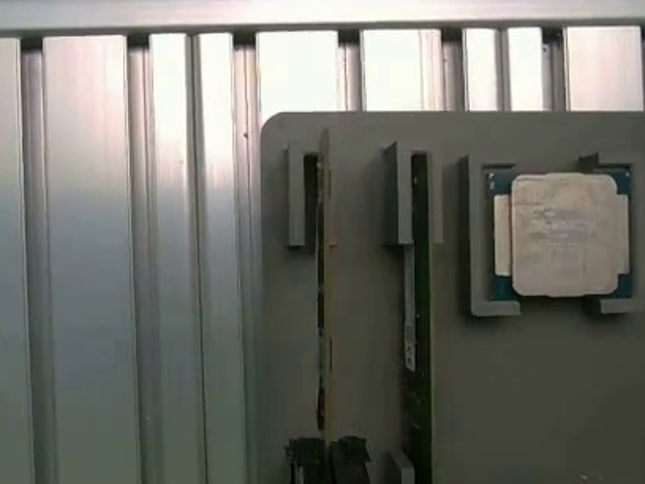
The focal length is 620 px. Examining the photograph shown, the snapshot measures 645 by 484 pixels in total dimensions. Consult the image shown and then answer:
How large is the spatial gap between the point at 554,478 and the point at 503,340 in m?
0.055

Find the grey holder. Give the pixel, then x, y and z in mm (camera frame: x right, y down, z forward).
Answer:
(543, 399), at (82, 59, 236)

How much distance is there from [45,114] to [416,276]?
0.491ft

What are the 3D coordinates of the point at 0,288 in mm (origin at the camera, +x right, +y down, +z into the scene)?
(-120, 17, 224)

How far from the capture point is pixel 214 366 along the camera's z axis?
231mm

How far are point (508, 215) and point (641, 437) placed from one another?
10.1 centimetres

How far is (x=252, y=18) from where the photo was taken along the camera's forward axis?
0.236 meters

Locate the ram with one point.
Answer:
(324, 318)

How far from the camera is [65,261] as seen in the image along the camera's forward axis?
0.227 meters

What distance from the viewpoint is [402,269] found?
231 mm

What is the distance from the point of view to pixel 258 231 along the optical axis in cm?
23.4

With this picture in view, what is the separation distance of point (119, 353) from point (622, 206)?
19.0cm

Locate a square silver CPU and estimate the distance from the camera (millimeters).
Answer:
(562, 234), 224 millimeters

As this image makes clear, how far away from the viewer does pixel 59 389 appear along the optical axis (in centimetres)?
22.5

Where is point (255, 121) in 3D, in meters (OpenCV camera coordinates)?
(-0.026, -0.046, 0.236)

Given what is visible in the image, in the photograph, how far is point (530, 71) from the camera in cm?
24.6

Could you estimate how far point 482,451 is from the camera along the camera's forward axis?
0.233m
